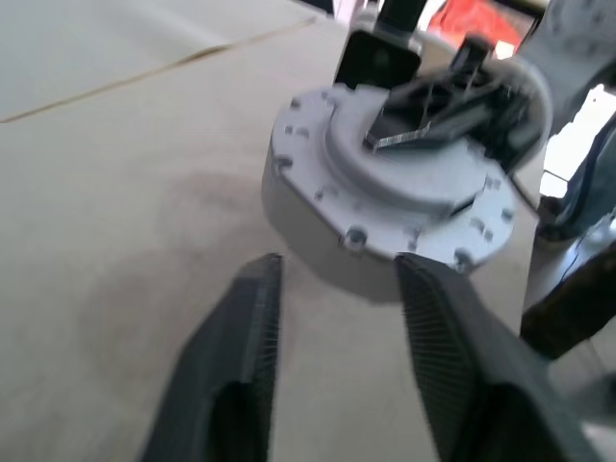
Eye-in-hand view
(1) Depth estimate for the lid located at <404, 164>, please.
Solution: 11.4 cm
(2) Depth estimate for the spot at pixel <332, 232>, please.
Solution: 10.4 cm
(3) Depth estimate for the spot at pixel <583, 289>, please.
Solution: 93.0 cm
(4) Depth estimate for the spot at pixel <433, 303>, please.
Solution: 7.2 cm
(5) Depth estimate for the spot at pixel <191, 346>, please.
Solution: 6.4 cm
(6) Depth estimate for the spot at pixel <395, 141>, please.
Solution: 11.4 cm
